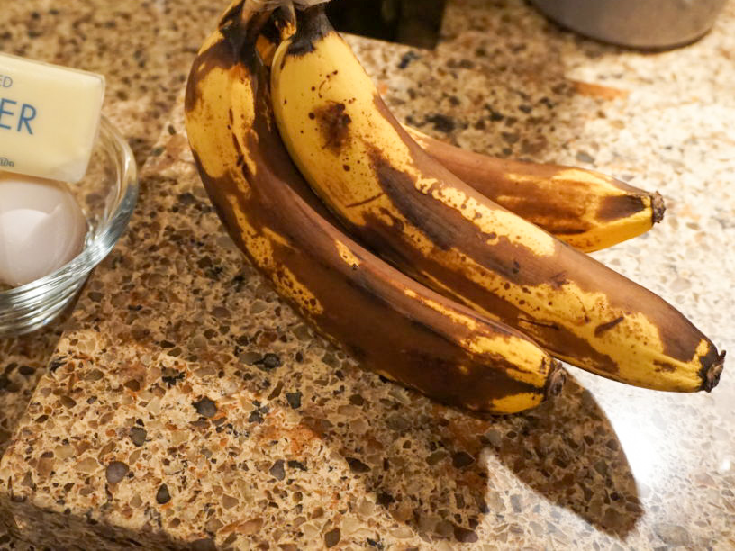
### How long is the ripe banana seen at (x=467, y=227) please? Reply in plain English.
Physically, the ripe banana seen at (x=467, y=227) is about 20.7 centimeters in length.

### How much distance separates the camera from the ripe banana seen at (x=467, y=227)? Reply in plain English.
The depth at the ripe banana seen at (x=467, y=227) is 41.3 centimeters.

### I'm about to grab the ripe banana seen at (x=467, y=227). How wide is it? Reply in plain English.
The ripe banana seen at (x=467, y=227) is roughly 3.9 centimeters across.

